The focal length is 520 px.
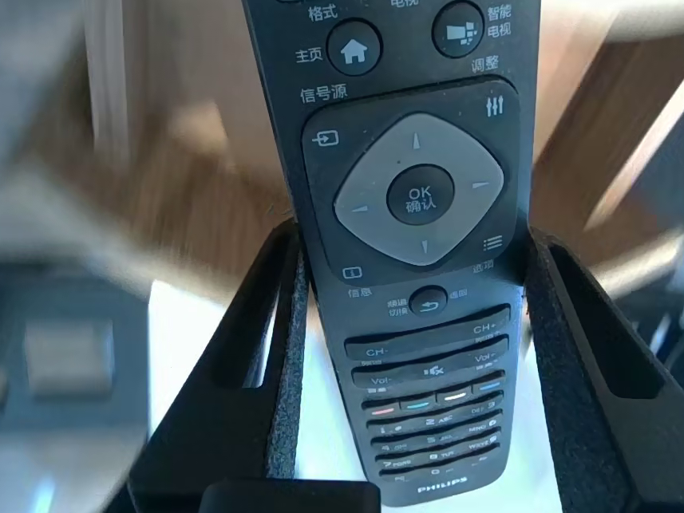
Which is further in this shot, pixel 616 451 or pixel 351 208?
pixel 351 208

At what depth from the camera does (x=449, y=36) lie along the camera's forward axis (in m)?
0.096

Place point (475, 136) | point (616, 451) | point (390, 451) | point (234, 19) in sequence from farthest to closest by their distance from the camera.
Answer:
point (234, 19) → point (390, 451) → point (475, 136) → point (616, 451)

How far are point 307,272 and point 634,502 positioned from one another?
0.265 ft

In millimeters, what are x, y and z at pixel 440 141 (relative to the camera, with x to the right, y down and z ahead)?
(20, -24, 106)

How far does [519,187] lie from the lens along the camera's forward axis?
0.114 metres

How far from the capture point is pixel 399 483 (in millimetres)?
162

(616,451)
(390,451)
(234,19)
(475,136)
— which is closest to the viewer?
(616,451)

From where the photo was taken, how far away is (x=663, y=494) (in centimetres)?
6.4

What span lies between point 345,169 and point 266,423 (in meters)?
0.053

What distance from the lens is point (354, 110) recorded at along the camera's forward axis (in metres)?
0.102

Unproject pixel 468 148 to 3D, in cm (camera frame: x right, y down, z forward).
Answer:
(2.7, -2.3, 10.7)

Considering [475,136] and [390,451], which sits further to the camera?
[390,451]

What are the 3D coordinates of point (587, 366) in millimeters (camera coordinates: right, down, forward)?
(42, 19, 86)

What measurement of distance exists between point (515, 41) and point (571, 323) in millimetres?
56

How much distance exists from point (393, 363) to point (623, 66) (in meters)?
0.234

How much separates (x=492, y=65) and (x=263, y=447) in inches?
3.21

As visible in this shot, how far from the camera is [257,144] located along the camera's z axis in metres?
0.309

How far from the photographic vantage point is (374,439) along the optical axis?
152mm

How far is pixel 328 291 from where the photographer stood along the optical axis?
12.5cm

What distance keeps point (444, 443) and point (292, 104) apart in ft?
0.361

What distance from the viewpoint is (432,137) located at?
10.5cm

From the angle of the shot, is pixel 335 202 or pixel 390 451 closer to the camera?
pixel 335 202
